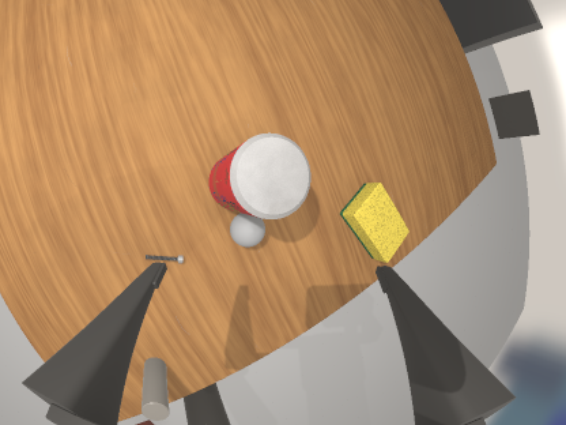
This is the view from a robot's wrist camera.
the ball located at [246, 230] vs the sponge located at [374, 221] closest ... The ball.
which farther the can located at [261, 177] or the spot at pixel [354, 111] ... The spot at pixel [354, 111].
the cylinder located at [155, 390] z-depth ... 8.5 in.
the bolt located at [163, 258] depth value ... 10.7 in.
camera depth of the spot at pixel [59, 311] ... 8.8 in.
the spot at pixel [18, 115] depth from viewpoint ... 7.3 in.
